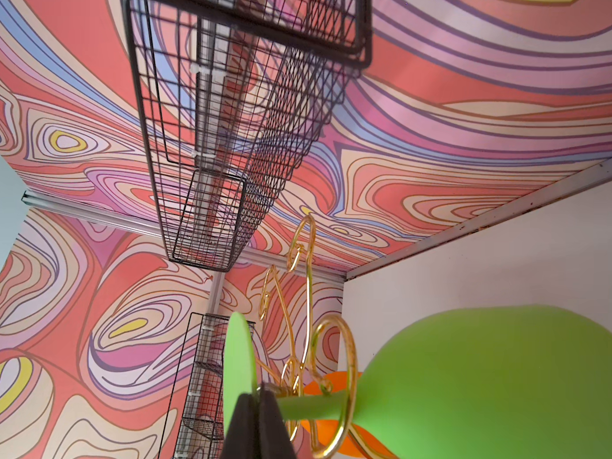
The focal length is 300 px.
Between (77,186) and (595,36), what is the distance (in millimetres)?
897

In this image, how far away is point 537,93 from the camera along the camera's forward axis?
35.8 centimetres

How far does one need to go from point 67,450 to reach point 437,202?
941 millimetres

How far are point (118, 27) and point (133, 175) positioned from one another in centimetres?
34.2

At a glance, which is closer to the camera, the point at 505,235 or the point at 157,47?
the point at 157,47

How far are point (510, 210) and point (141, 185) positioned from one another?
0.700m

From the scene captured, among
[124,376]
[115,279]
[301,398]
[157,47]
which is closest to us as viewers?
[301,398]

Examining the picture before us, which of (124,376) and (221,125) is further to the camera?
(124,376)

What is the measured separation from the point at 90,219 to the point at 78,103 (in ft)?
1.440

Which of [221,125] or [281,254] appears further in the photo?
[281,254]

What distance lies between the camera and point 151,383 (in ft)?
2.305

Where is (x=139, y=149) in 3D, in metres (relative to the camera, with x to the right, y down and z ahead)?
(-0.317, -0.142, 0.521)

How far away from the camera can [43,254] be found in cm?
69.3

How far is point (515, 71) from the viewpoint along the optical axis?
0.337 m

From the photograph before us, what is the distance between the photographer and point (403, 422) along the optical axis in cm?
13.6

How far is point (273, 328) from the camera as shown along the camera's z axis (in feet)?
2.827

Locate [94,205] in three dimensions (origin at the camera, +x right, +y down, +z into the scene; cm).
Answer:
(-60.3, -6.3, 75.6)

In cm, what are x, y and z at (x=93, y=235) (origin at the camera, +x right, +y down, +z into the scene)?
(-60.7, 1.5, 75.2)

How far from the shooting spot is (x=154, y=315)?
753 mm

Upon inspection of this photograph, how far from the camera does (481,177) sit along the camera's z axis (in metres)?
0.481

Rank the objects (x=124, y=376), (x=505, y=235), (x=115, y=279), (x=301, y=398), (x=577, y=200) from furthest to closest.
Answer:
(x=115, y=279) > (x=124, y=376) > (x=505, y=235) > (x=577, y=200) > (x=301, y=398)

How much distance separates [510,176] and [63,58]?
0.637 meters

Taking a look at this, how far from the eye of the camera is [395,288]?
0.699 metres
